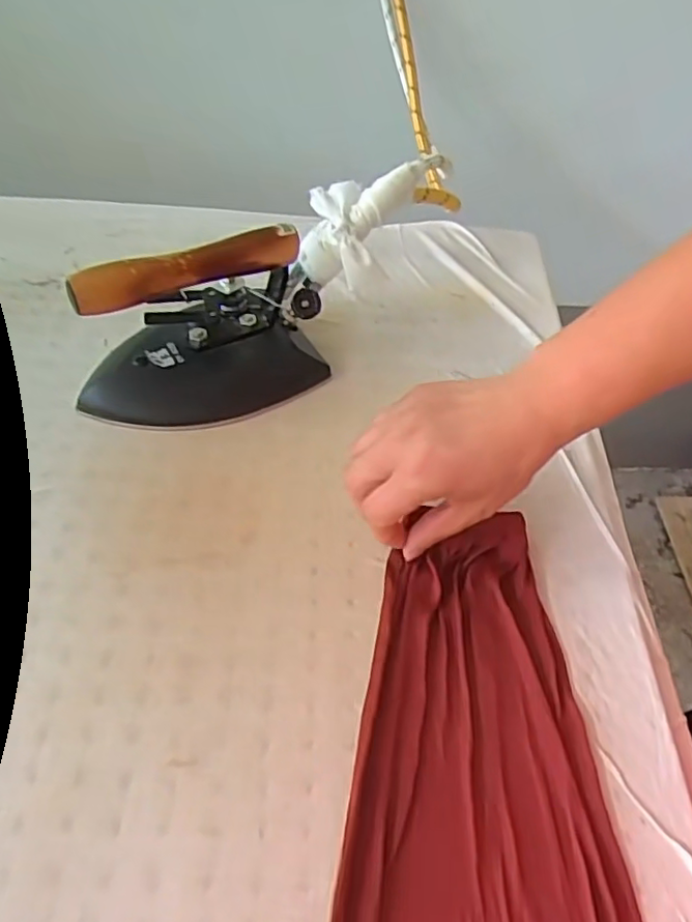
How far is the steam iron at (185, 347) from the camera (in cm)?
50.4
